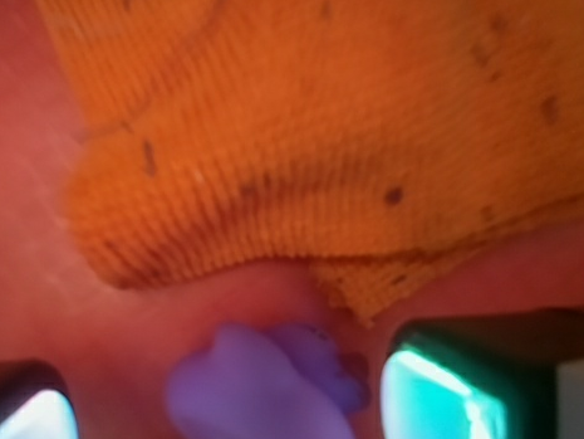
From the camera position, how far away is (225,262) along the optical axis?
8.0 centimetres

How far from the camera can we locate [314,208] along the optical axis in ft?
0.240

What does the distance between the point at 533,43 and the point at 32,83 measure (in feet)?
0.329

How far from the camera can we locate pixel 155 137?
60mm

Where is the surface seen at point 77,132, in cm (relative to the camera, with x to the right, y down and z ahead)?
(-4.5, -1.9, 8.3)

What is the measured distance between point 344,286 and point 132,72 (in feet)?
0.183

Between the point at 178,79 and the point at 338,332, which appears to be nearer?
the point at 178,79

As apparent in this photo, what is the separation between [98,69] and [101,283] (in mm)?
42

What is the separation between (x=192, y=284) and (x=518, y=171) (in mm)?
65

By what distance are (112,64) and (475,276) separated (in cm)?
8.5

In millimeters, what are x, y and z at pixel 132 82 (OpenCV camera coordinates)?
(-27, -24, 69)

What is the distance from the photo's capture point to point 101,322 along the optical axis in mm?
80

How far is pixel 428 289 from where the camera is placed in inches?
3.59

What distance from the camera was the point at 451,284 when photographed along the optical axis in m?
0.092

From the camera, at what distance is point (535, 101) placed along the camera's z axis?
79 millimetres

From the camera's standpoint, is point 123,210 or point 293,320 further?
point 293,320

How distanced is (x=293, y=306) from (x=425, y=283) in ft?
0.089

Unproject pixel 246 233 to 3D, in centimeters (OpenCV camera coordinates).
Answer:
(-0.8, 0.2, 7.5)

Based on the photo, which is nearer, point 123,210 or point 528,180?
point 123,210

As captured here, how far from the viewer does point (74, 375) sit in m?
0.078

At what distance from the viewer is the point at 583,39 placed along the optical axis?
0.082 meters
